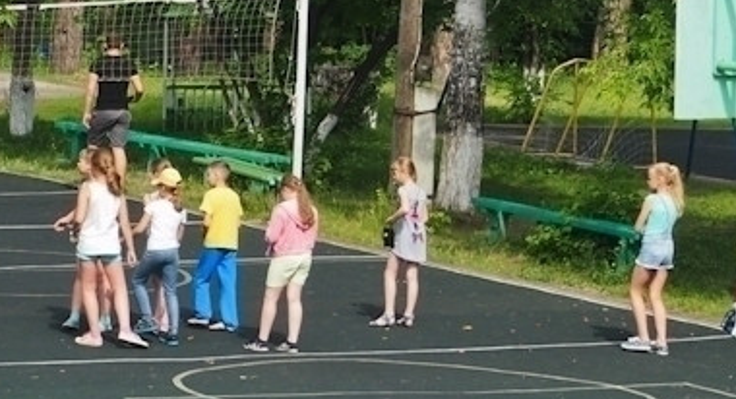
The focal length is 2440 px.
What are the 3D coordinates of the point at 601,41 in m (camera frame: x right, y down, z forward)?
(4.17, -2.82, 43.50)

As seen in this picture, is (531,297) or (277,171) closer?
(531,297)

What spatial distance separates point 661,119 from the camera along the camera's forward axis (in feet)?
169

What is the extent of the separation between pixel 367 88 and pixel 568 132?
19.6ft

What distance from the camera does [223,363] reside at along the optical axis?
19671 mm

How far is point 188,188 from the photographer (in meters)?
31.9

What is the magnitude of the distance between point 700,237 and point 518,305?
7.59 meters

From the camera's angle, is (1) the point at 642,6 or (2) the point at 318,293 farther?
(1) the point at 642,6

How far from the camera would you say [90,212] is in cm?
2021

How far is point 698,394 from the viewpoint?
1884cm

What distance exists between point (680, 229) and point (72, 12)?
22.2 m

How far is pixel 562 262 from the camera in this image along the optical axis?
26.3 meters

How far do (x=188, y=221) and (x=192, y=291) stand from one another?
19.7 feet

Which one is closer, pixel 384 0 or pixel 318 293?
pixel 318 293

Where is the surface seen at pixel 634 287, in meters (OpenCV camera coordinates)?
(2.28, 0.75, 20.84)

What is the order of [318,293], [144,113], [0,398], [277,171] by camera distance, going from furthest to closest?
[144,113]
[277,171]
[318,293]
[0,398]

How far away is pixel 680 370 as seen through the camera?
19947 millimetres

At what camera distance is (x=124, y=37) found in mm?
35864

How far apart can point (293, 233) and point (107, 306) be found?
188 cm

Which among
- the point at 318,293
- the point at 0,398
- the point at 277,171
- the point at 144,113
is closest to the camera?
the point at 0,398

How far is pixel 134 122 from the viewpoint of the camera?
40.8 m

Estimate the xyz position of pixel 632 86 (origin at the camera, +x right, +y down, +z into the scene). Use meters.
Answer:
(2.74, -1.17, 25.20)

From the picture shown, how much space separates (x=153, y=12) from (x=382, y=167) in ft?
14.1
